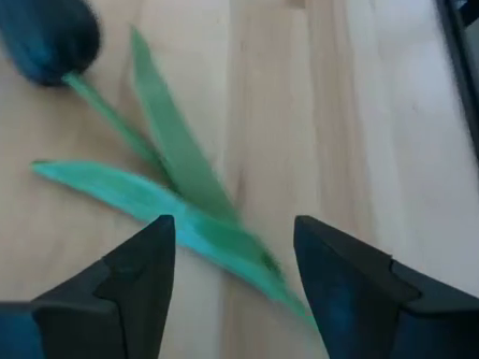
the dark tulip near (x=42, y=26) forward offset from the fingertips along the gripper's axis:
35mm
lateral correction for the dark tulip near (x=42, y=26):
Left
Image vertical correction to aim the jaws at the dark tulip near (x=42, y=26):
Up
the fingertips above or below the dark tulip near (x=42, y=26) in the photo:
Below
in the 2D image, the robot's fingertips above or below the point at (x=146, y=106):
Below
